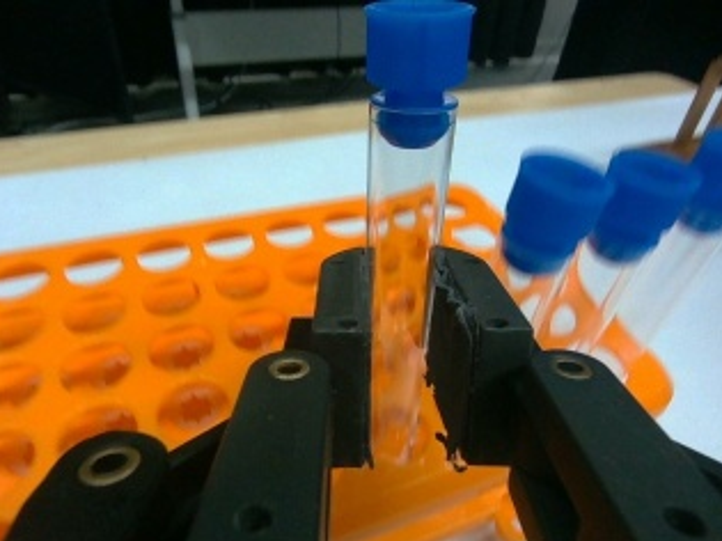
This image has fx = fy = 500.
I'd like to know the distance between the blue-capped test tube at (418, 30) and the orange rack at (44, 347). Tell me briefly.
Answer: Just about 13.3 centimeters.
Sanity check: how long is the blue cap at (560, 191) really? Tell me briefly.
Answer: around 2.2 centimeters
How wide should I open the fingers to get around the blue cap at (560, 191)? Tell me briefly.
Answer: 1.5 centimeters
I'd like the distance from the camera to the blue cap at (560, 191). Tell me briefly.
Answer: Approximately 8.2 centimeters.
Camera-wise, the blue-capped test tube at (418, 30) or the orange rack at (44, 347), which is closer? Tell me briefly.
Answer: Going with the blue-capped test tube.
